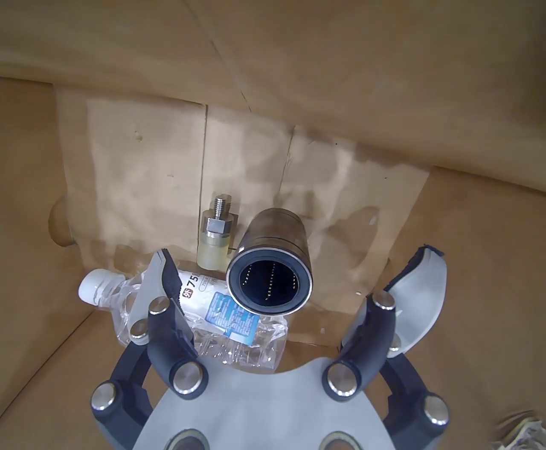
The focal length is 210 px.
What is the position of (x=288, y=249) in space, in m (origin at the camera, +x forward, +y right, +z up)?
(0.113, 0.012, -0.013)

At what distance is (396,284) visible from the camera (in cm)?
7.6

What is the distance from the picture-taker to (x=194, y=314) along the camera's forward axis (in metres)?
0.170

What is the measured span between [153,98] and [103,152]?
0.061 m

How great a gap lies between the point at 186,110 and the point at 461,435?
0.257 metres

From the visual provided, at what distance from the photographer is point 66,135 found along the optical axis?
0.492 feet

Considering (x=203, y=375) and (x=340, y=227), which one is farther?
(x=340, y=227)

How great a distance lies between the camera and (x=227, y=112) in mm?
144

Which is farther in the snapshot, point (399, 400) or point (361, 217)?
point (361, 217)

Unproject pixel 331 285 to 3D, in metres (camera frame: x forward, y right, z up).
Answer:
(0.208, 0.065, -0.059)

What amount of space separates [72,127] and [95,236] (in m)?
0.096

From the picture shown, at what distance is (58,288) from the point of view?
178 millimetres

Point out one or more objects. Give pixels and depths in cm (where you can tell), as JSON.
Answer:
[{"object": "crushed clear bottle", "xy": [213, 315]}, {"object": "small bolt fitting", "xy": [215, 239], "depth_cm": 16.7}, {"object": "metal cylinder", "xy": [269, 264]}]

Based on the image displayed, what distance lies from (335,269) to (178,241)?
5.98 inches

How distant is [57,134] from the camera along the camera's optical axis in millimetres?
147

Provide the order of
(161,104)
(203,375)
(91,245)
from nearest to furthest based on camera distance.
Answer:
1. (203,375)
2. (161,104)
3. (91,245)

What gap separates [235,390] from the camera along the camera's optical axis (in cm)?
5.6

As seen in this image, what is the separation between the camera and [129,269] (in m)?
0.206
